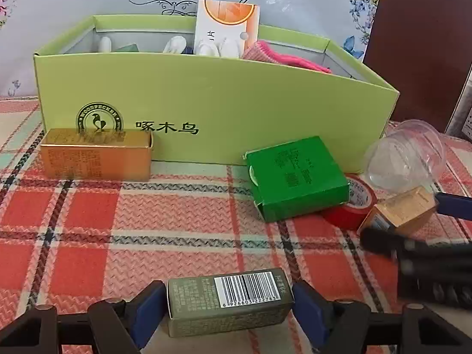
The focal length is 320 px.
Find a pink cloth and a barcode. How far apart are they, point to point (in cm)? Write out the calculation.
Pink cloth: at (285, 56), depth ≈ 19.8 cm
Barcode: at (229, 301), depth ≈ 13.6 cm
Difference in the image plane ≈ 15.0 cm
Depth difference = 19.8 - 13.6 = 6.2 cm
Straight-line distance = √(difference in the image plane² + depth difference²) = √(15.0² + 6.2²) = 16.2 cm
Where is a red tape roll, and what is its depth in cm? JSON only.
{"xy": [351, 204], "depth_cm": 22.0}
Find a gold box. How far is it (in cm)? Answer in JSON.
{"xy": [96, 153], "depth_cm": 20.3}
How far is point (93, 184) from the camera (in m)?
0.21
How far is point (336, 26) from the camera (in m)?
0.32
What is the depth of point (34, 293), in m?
0.15
